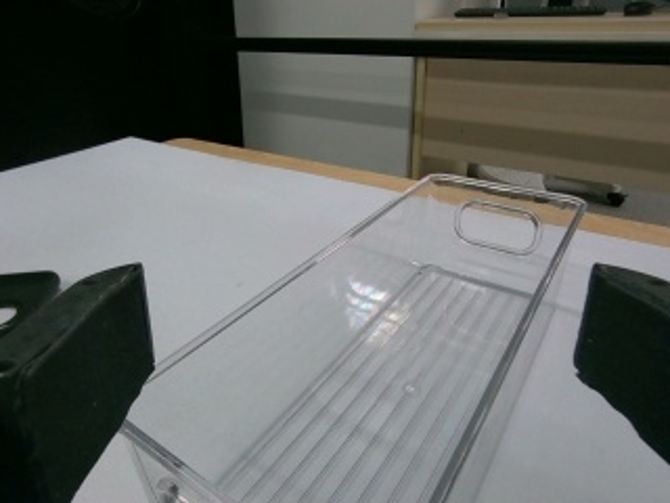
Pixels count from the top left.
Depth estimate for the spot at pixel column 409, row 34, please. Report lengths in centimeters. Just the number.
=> 140.3
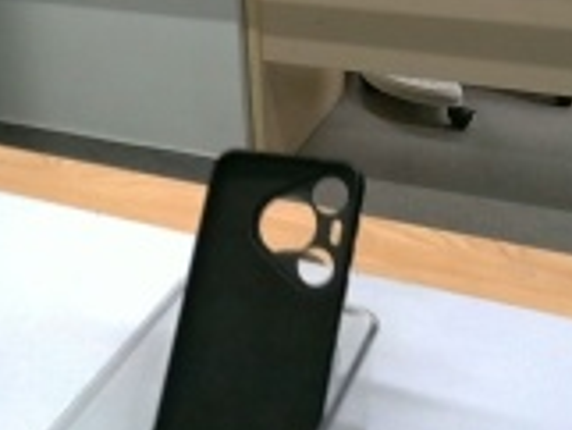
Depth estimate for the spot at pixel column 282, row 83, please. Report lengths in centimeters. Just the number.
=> 180.4
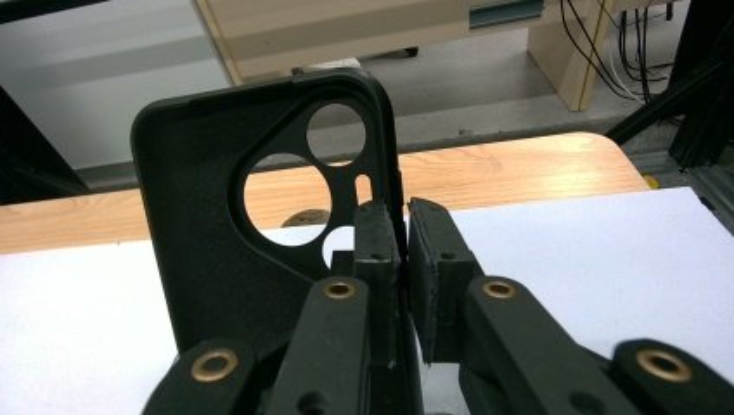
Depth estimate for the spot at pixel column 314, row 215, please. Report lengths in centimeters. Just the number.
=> 31.0
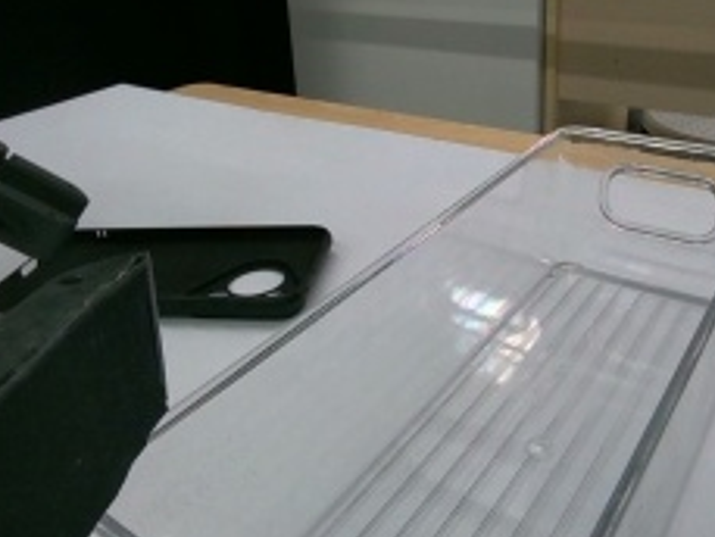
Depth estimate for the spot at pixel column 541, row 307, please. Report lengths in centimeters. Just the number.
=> 30.6
